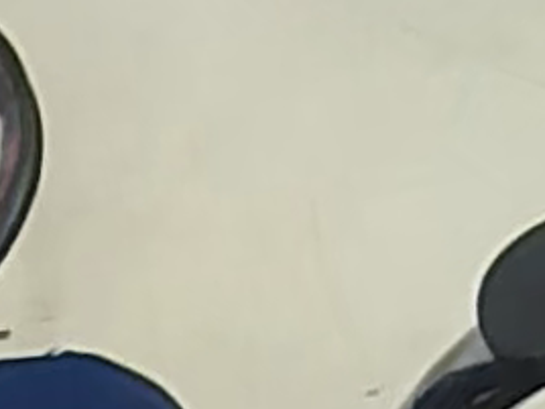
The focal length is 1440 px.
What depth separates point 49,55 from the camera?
1.251 meters

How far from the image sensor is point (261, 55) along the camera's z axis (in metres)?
1.237

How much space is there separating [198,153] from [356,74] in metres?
0.151

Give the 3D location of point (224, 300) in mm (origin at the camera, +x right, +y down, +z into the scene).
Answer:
(-43, 85, 1283)

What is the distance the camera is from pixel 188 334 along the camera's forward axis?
50.74 inches

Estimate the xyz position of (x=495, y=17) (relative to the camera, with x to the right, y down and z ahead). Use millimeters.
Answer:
(191, -162, 1270)

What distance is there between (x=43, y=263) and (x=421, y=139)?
0.340 m

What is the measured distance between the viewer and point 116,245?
1242 millimetres

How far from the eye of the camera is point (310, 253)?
50.18 inches

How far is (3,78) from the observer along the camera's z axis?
1095 mm

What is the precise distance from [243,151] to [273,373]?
0.213m

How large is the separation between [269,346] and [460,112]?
0.267 m

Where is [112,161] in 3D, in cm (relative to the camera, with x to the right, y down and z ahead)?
(-13.7, -3.6, 123.0)

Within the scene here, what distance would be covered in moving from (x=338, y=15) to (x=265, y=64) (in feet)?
0.251

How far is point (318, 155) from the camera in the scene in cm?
123.9

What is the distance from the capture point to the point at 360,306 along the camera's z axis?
1297 mm

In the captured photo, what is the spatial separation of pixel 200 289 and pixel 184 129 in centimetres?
14.7

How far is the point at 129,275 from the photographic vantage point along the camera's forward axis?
1.257 meters
